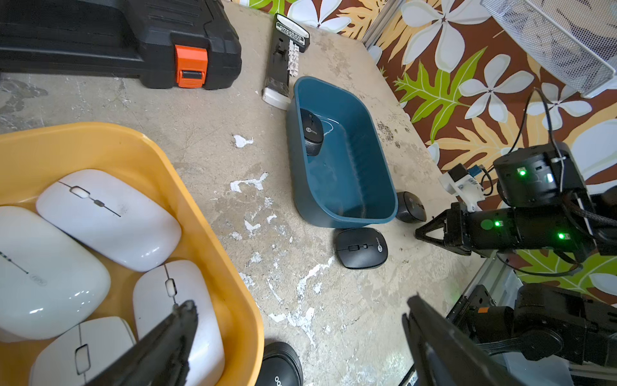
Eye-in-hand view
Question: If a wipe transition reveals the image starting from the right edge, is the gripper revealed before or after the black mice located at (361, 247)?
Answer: after

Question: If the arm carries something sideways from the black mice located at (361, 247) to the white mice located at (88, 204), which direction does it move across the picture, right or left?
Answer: left

